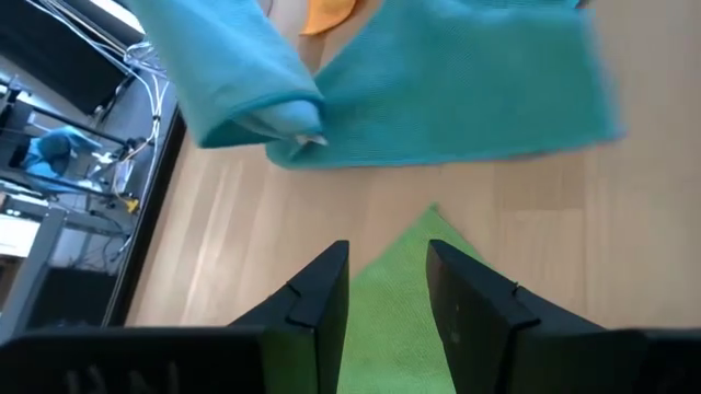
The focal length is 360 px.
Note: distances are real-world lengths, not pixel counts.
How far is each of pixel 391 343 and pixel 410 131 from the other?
149 millimetres

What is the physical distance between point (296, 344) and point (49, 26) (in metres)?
4.541

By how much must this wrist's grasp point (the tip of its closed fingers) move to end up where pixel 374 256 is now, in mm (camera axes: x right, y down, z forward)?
(5, 21, 144)

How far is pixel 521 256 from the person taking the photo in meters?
0.192

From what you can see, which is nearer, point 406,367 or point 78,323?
point 406,367

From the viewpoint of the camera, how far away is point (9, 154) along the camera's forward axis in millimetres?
2465

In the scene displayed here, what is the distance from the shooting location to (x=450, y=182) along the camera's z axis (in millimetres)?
234

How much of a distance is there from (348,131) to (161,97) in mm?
3450

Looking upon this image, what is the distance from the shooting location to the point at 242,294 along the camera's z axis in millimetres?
334

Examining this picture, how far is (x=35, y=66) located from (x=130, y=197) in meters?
1.759

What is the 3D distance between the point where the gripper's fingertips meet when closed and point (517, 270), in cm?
11.5

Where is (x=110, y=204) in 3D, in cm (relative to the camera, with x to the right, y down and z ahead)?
(-205.5, 3.1, 296.4)

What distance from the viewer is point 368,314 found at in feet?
0.791

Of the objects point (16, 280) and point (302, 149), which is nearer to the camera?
point (302, 149)

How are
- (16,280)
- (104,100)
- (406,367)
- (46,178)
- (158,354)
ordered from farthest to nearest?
(104,100) → (46,178) → (16,280) → (406,367) → (158,354)

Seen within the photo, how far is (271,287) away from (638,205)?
0.264 m

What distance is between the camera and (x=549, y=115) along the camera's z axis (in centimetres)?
20.6

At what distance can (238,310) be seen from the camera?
1.083ft

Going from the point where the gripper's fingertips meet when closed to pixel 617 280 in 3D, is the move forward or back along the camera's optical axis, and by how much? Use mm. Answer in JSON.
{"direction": "forward", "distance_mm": 54}

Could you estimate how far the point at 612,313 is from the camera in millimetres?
160

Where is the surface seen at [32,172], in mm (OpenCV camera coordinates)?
(-2443, -214, 2665)

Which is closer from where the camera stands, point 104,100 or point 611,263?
point 611,263

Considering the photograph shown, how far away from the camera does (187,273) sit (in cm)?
40.9

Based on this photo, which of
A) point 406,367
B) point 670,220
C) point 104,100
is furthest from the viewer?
point 104,100

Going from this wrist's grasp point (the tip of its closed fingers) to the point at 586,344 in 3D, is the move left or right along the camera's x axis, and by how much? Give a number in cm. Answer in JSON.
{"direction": "right", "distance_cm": 1.9}

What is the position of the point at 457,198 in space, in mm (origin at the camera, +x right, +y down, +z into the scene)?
(67, -1, 228)

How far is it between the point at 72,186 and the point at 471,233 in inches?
135.12
